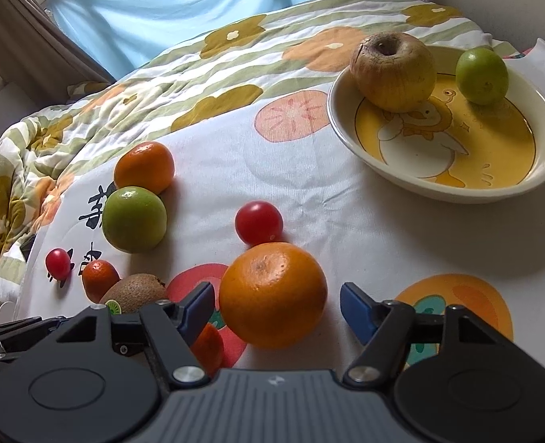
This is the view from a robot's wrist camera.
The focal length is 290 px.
- Depth reading at the brownish apple near (x=393, y=72) (cm)? Digits only.
= 19
- Distance from camera to the small green fruit near (x=481, y=75): does it exceed 10 cm? Return a boolean.
= true
- Which one is less deep in the scene, the point at (x=248, y=137) or the point at (x=124, y=189)?
= point at (x=124, y=189)
- So how far away from us is the point at (x=284, y=190) in this picture (cm)? Digits only.
= 23
- If I'm looking through this camera, how far away is the point at (x=120, y=110) (cm)? Digits only.
= 91
- Depth of the point at (x=207, y=222) from the viewer (cm)? Digits only.
= 24
- Camera distance of the point at (x=238, y=6) (cm)? Digits only.
= 122
- What's the depth to the point at (x=277, y=22) (cm)? Digits only.
= 92
